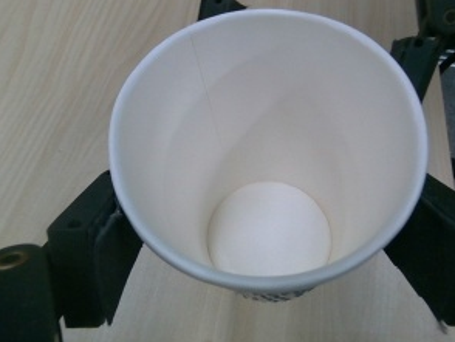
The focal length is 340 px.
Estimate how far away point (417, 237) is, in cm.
7.9
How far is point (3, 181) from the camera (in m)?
0.22
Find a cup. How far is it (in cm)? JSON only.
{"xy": [270, 141], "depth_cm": 12.9}
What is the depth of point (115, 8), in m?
0.31
